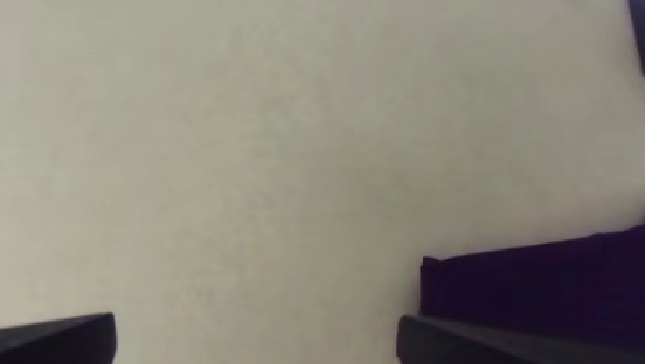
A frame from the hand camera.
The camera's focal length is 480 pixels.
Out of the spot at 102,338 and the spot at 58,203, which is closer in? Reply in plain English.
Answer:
The nearer to the camera, of the spot at 102,338 and the spot at 58,203, is the spot at 102,338.
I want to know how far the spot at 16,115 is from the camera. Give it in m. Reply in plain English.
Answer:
Measured from the camera, the spot at 16,115 is 0.276m away.
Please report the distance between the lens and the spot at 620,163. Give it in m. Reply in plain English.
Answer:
From the viewpoint of this photo, the spot at 620,163 is 0.358m away.
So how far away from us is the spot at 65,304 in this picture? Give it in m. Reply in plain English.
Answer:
The photo places the spot at 65,304 at a depth of 0.235m.
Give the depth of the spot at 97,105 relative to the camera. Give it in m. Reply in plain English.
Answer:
Relative to the camera, the spot at 97,105 sits at a depth of 0.290m.
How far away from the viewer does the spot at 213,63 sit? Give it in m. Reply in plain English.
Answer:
The z-distance from the camera to the spot at 213,63 is 0.318m.
